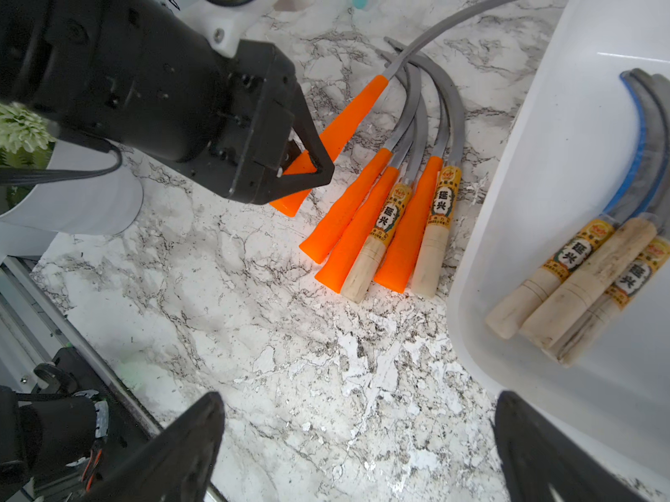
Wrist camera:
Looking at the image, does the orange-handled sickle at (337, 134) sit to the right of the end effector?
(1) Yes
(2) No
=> (2)
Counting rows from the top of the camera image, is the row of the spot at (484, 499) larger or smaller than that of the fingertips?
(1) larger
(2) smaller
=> (1)
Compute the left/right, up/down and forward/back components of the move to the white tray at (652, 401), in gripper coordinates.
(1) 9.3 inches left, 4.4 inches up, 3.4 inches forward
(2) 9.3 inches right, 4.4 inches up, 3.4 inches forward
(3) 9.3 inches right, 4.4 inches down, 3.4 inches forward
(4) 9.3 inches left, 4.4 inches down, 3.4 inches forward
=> (3)
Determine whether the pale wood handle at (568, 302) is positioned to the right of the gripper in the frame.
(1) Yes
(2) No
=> (1)
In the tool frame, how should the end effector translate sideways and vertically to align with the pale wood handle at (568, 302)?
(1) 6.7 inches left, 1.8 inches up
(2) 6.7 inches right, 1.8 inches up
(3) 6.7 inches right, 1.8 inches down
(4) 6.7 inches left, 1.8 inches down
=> (3)
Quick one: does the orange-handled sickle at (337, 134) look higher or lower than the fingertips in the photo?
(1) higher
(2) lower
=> (1)
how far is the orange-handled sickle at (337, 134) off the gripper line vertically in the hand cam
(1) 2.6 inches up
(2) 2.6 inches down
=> (1)
